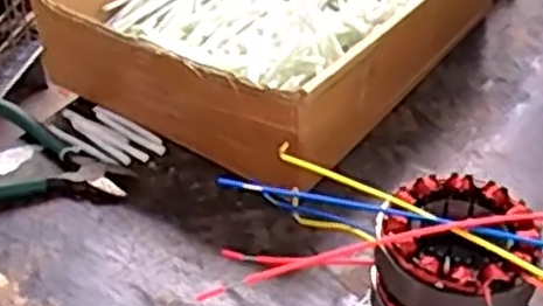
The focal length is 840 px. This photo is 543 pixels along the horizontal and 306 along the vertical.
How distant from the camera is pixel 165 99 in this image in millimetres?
583

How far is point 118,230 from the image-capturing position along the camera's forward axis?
545 millimetres

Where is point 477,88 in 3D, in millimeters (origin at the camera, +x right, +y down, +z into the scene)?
(164, -52, 665)

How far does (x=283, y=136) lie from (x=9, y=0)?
39.01 inches

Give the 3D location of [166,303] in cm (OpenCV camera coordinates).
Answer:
(-6.1, 8.7, 50.0)

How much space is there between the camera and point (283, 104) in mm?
506

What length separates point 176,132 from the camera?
1.964 feet

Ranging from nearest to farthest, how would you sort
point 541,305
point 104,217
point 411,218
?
1. point 411,218
2. point 541,305
3. point 104,217

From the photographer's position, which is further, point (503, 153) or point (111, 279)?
point (503, 153)

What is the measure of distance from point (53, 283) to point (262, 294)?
12.5cm

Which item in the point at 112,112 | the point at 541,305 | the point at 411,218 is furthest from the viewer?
the point at 112,112

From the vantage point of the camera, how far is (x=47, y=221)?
1.809ft

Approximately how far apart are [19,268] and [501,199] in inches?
11.37

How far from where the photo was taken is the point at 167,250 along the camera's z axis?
532 mm

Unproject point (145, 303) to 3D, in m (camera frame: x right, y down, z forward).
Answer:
(-0.073, 0.087, 0.501)

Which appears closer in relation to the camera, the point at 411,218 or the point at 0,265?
the point at 411,218

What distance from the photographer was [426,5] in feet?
1.952

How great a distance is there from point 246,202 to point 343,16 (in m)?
0.160

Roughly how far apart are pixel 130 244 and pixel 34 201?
77 mm

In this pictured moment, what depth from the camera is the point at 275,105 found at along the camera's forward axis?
1.664 feet

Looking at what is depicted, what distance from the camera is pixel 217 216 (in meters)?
0.553

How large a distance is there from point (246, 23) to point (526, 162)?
22.8 centimetres

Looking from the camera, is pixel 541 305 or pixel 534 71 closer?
pixel 541 305
